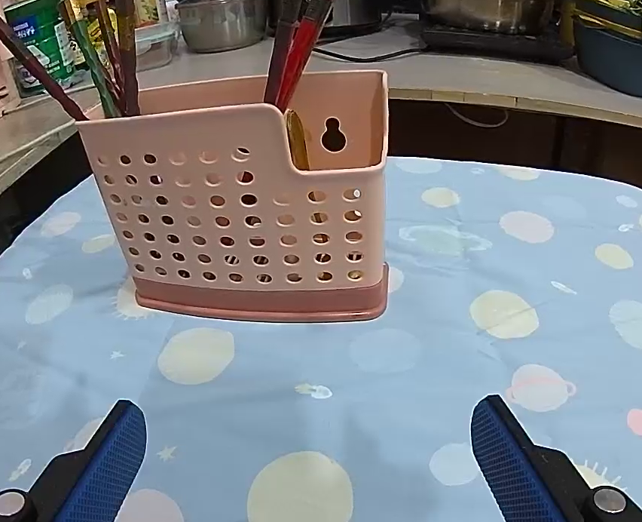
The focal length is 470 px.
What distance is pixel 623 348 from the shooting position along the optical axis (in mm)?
256

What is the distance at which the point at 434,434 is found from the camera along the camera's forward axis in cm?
22.9

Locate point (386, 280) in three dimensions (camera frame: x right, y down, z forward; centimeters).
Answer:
(4.5, 1.3, 31.8)

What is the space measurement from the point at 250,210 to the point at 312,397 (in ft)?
0.36

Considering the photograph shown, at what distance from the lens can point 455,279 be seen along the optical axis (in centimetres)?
32.4

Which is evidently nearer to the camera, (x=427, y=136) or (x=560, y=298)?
(x=560, y=298)

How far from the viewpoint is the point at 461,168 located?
1.505 ft

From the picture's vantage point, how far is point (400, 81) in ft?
2.00

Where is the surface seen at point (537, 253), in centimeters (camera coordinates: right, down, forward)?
(17.1, -0.8, 34.1)

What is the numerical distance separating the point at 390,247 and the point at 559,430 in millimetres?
190

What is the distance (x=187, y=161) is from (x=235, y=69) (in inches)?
21.22

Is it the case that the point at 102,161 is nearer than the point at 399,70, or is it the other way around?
the point at 102,161

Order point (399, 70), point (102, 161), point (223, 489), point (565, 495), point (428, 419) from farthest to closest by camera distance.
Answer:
point (399, 70)
point (102, 161)
point (428, 419)
point (223, 489)
point (565, 495)

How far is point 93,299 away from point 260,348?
15.4 centimetres

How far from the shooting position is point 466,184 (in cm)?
43.1

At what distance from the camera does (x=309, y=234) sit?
0.883 feet

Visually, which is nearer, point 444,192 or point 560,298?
point 560,298

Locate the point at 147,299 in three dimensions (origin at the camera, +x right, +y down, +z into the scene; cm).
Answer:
(-12.9, 2.8, 33.0)

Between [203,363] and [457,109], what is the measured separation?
0.56 m

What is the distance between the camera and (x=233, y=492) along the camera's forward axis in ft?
0.69

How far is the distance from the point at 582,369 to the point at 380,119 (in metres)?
0.20

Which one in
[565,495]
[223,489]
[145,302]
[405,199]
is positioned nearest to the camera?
[565,495]

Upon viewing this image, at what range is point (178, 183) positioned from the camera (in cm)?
25.8
